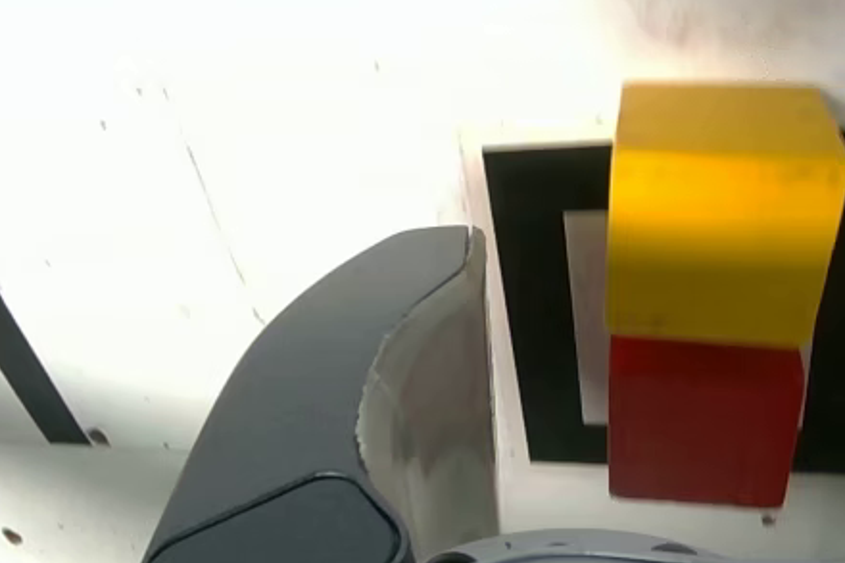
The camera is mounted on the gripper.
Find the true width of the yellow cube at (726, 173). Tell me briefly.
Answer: The width across the yellow cube at (726, 173) works out to 0.037m.
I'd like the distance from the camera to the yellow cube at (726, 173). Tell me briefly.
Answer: The depth of the yellow cube at (726, 173) is 0.123m.
